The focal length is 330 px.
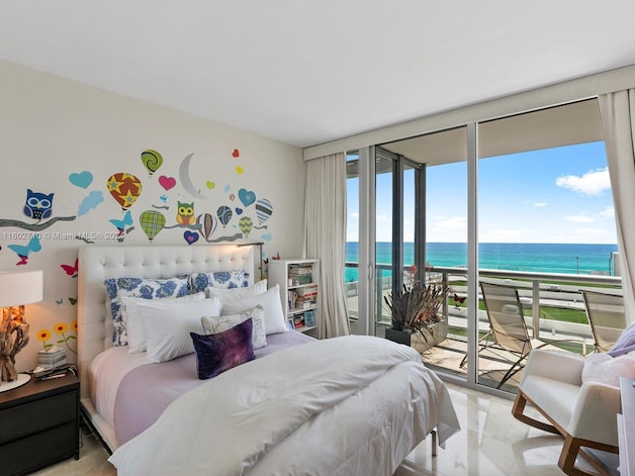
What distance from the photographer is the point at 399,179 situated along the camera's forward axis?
3755 mm

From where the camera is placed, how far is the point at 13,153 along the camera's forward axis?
225 cm

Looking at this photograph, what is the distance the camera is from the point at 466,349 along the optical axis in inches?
129

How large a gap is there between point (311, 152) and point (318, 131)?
568 mm

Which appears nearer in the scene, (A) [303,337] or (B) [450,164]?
(A) [303,337]

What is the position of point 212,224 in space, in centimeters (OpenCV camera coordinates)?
(-109, -14, 338)

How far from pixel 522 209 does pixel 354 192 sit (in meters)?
1.79

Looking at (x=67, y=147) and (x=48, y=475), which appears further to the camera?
(x=67, y=147)

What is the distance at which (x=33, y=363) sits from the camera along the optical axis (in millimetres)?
2330

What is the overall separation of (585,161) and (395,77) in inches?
75.8

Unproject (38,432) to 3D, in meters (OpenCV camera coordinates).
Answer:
(-1.65, 1.15, 1.94)

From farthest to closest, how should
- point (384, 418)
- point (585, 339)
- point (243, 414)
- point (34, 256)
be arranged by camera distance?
1. point (585, 339)
2. point (34, 256)
3. point (384, 418)
4. point (243, 414)

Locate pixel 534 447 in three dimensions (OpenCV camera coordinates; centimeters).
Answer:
(145, 140, 218)

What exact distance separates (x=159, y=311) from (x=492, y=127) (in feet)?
10.8

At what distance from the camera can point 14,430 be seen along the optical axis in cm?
185

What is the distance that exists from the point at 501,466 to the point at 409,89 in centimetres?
273

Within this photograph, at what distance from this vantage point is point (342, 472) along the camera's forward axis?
4.35 feet

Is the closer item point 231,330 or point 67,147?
point 231,330

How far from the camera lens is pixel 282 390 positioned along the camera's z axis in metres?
1.50

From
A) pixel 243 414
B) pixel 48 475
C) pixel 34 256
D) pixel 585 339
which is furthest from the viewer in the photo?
pixel 585 339

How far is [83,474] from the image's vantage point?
1.95 metres

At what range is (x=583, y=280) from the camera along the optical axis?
3048mm

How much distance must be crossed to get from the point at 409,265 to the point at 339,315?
103 cm
